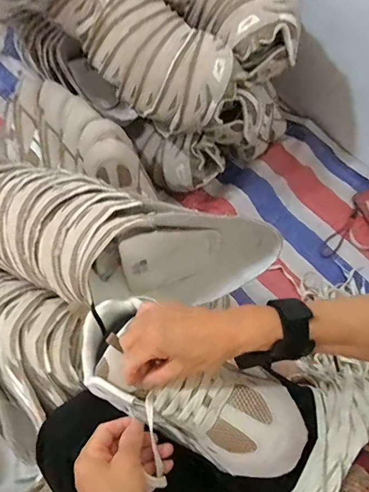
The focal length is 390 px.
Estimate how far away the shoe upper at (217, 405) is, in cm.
40.6
